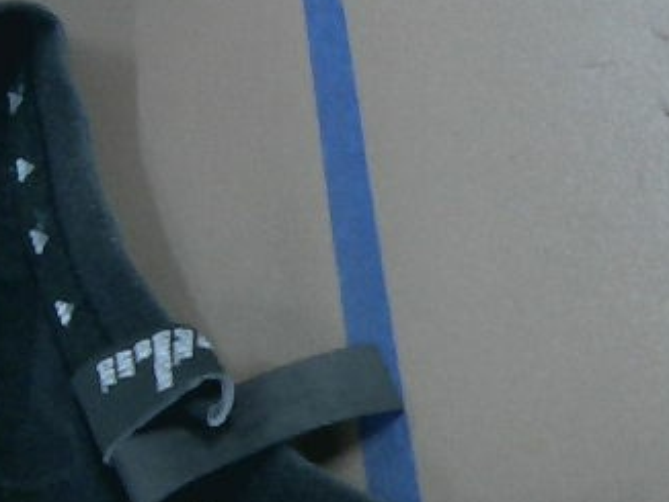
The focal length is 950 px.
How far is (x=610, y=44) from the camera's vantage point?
215 millimetres

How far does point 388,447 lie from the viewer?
18.6 centimetres

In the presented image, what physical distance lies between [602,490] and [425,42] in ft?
0.37

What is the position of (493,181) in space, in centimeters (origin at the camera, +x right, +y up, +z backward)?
(3.5, 1.5, -20.7)

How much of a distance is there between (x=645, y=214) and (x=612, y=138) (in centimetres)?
2.0

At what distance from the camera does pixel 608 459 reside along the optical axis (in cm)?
17.5

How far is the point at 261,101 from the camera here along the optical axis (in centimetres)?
23.1

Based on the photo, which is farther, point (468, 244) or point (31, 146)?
point (31, 146)

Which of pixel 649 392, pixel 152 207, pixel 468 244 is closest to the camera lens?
pixel 649 392

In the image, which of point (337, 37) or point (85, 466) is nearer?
point (85, 466)

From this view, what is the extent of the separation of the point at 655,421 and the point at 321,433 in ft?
0.22

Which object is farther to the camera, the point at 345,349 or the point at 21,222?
the point at 21,222

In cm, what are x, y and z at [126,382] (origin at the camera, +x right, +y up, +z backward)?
(-4.0, -2.6, -19.4)

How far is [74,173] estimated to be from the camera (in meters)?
0.23

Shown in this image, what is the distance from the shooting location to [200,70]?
0.24 meters

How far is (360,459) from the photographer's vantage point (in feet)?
0.61

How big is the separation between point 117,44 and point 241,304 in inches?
3.29

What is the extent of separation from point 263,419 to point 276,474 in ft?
0.04

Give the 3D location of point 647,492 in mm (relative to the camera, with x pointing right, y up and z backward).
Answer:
(58, -45, -170)

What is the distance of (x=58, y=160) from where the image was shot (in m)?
0.23

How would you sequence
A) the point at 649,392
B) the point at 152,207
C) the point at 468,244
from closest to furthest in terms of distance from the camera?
the point at 649,392, the point at 468,244, the point at 152,207

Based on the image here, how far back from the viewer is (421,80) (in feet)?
0.73
